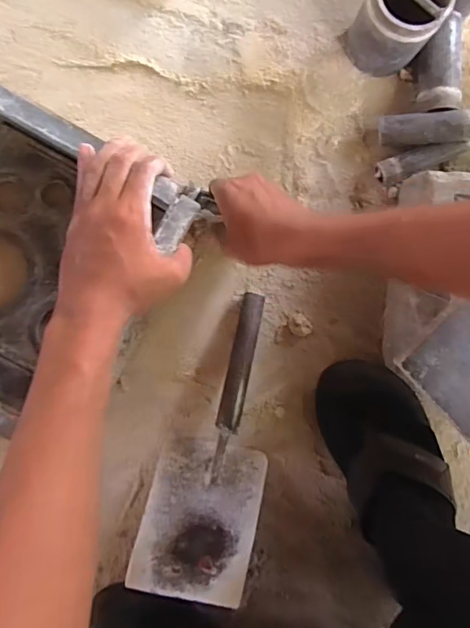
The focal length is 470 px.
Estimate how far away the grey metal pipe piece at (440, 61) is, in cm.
50.7
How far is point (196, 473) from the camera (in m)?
0.429
